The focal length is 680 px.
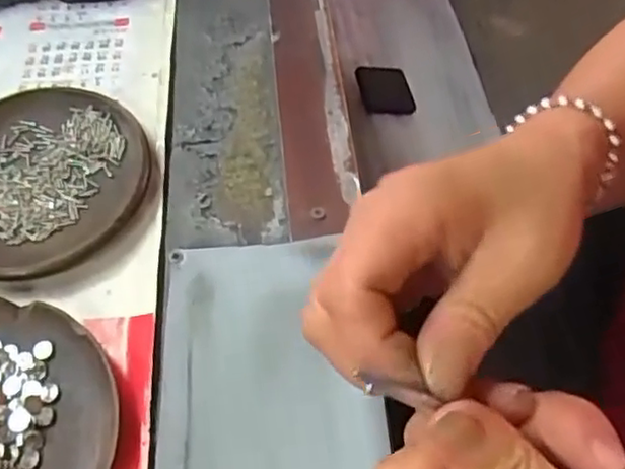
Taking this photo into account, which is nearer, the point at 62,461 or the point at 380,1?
the point at 62,461

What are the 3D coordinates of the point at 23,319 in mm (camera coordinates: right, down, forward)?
(-129, 38, 298)

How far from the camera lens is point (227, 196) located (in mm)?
349

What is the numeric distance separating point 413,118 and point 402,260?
0.90 m

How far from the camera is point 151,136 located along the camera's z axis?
35.9 centimetres

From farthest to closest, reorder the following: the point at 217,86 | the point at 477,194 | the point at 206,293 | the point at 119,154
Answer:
the point at 217,86 > the point at 119,154 > the point at 206,293 > the point at 477,194

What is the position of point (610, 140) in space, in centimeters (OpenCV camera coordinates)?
(12.5, -4.1, 29.5)

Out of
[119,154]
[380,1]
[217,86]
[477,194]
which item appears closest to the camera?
[477,194]

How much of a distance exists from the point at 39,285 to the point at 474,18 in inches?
45.03

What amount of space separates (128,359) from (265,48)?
20.3cm

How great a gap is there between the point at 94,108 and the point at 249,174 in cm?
9.3

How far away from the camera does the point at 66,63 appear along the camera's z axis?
0.40 m

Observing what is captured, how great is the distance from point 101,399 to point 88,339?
0.03m

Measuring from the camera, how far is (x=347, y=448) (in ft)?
0.86

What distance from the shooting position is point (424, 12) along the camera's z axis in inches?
47.54

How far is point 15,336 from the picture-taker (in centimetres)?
29.6

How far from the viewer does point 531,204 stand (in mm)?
229

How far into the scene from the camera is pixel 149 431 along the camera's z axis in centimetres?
28.3

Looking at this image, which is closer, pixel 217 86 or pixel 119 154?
pixel 119 154

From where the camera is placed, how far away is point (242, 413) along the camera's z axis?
0.27m

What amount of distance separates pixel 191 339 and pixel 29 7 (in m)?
0.26

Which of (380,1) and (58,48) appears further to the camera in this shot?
(380,1)

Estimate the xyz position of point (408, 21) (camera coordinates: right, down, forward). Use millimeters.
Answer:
(165, -371, 1167)
